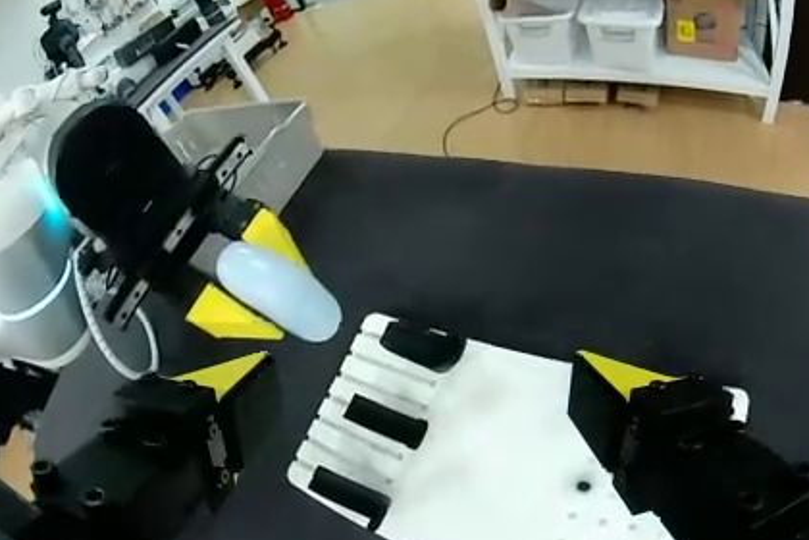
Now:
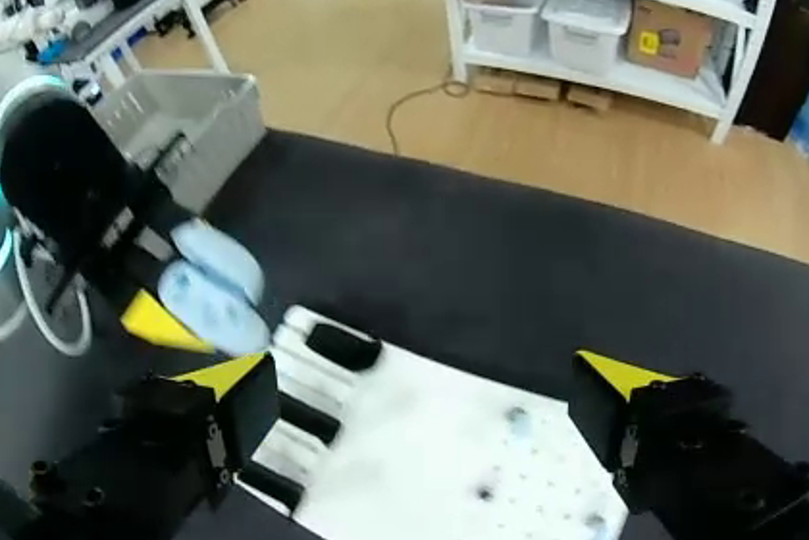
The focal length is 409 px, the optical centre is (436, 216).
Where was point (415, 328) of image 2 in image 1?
[493, 321]
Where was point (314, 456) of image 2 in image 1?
[400, 463]
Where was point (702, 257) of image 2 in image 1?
[772, 216]
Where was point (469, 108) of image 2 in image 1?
[521, 122]
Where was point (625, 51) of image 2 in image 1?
[664, 43]
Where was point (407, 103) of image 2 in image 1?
[460, 125]
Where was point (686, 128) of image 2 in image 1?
[737, 112]
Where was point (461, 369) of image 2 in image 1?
[545, 357]
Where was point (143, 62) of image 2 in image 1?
[191, 108]
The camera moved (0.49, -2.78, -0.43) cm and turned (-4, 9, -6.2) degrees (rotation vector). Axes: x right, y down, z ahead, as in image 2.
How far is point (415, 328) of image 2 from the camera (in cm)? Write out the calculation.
Match in image 1: (493, 321)
Lens distortion: small
Without the rotation = (493, 321) rotated by (4, -9, 6.2) degrees = (418, 292)
Shift in y = 292 - 328 = -36 px
Pixels from centre = 292 - 216 = 76 px
Depth = (focal length * move down - pixels from centre * move ahead) / shift = (409 * (-2.78) - 76 * (-0.43)) / (-36) = (-1137.02 - (-32.68)) / (-36) = -1104.34 / (-36) = 30.7 cm
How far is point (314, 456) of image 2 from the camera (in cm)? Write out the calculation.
Match in image 1: (400, 463)
Lens distortion: too large to triangulate
Estimated depth ≈ 24.8 cm
